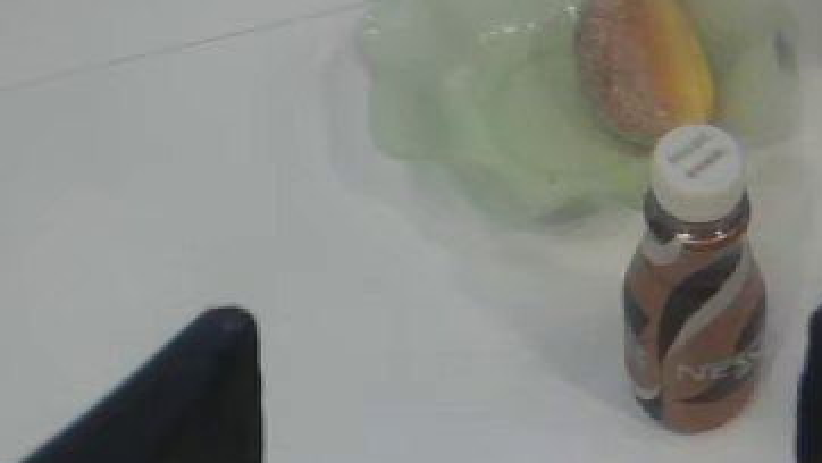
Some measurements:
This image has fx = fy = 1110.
Question for the scene: gripper goes 30cm ahead in its facing direction — is the coffee at column 695, row 314 still beyond it? Answer yes or no.
Answer: no
Tell me if the coffee at column 695, row 314 is further right than the fingers. Answer yes or no.
Answer: yes
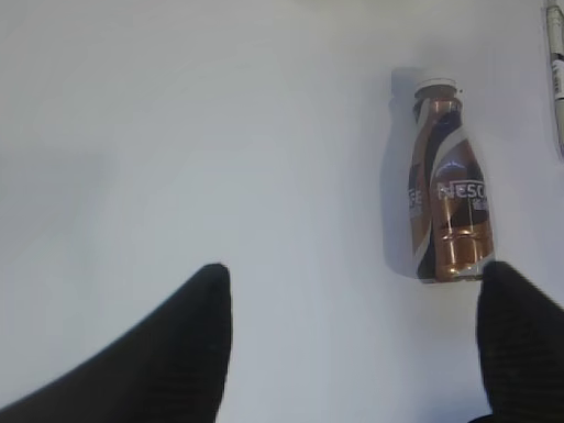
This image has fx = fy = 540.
Question for the scene: gripper goes 10cm ahead in its facing direction — is the coffee at column 445, row 193 still beyond it? Answer yes or no.
Answer: yes
Tell me if the coffee at column 445, row 193 is further right than the fingers. Answer yes or no.
Answer: yes
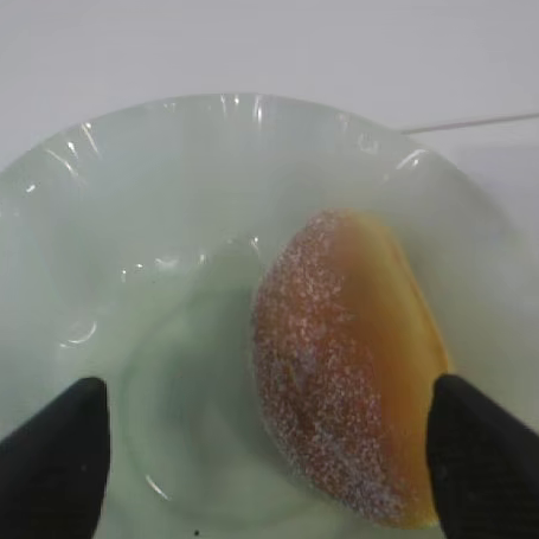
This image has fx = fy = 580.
Question for the scene: gripper goes 10cm ahead in its facing direction — is the bread at column 347, row 360 still beyond it? Answer yes or no.
Answer: no
Tell me if the plate at column 23, row 307 is further right than the fingers. Answer yes or no.
Answer: no
